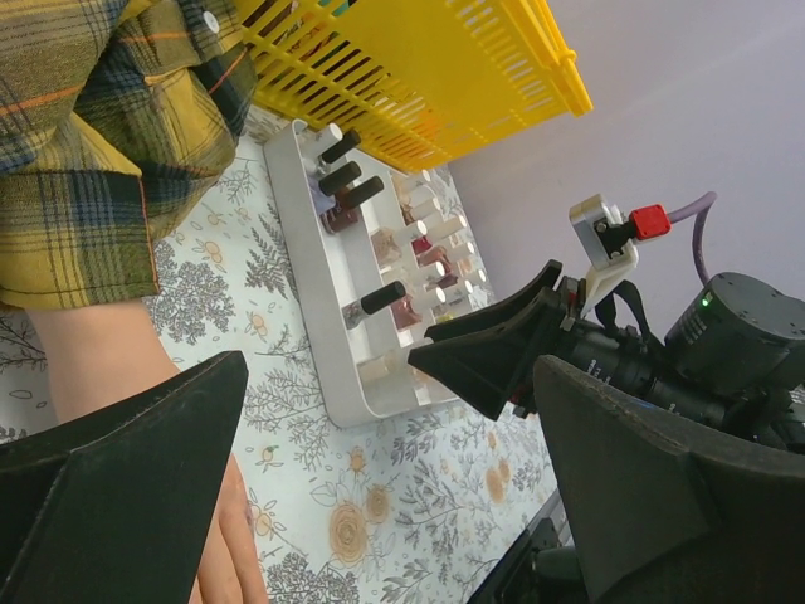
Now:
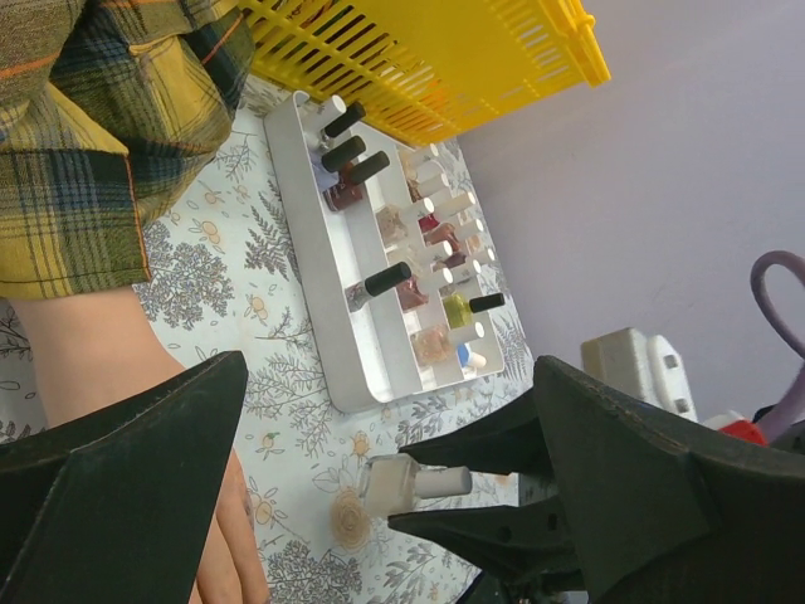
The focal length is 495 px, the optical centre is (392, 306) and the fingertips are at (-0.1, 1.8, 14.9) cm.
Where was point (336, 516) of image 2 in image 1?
[333, 530]
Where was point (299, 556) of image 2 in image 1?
[298, 569]
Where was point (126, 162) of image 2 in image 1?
[140, 183]
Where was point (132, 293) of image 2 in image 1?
[143, 305]
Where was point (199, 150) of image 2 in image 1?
[206, 173]
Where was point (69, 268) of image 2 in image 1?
[86, 280]
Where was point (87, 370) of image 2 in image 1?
[98, 379]
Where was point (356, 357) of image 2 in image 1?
[352, 373]
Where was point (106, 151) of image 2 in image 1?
[122, 172]
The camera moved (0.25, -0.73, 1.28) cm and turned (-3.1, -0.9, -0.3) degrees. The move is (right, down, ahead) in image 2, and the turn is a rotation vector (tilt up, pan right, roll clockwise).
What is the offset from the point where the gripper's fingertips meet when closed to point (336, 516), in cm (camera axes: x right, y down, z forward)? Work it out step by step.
In image 1: (333, 530)
Lens distortion: small
Without the rotation = (333, 530) rotated by (3.1, 0.9, 0.3) degrees = (341, 498)
Shift in y = 498 - 516 = -18 px
Pixels from centre = 498 - 306 = 192 px
Depth = (focal length * move down - pixels from centre * move ahead) / shift = (495 * (-0.73) - 192 * 1.28) / (-18) = (-361.35 - 245.76) / (-18) = -607.11 / (-18) = 33.7 cm
Right of the camera = (x - centre x) * depth / focal length = (336 - 392) * 33.7 / 495 = -3.8 cm
Down from the camera = (y - centre y) * depth / focal length = (516 - 306) * 33.7 / 495 = 14.3 cm
Offset = (right, down, depth) - fingertips = (-3.8, 14.3, 33.7) - (-0.1, 1.8, 14.9) = (-3.7, 12.5, 18.8) cm
Would the fingertips close on that exact spot? no
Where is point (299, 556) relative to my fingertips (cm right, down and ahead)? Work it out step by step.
In image 1: (298, 569)
Lens distortion: small
Without the rotation = (298, 569) rotated by (3.1, 0.9, 0.3) degrees = (307, 534)
Shift in y = 534 - 556 = -22 px
Pixels from centre = 534 - 306 = 228 px
Depth = (focal length * move down - pixels from centre * move ahead) / shift = (495 * (-0.73) - 228 * 1.28) / (-22) = (-361.35 - 291.84) / (-22) = -653.19 / (-22) = 29.7 cm
Right of the camera = (x - centre x) * depth / focal length = (299 - 392) * 29.7 / 495 = -5.6 cm
Down from the camera = (y - centre y) * depth / focal length = (556 - 306) * 29.7 / 495 = 15.0 cm
Offset = (right, down, depth) - fingertips = (-5.6, 15.0, 29.7) - (-0.1, 1.8, 14.9) = (-5.5, 13.2, 14.8) cm
Would the fingertips close on that exact spot? no
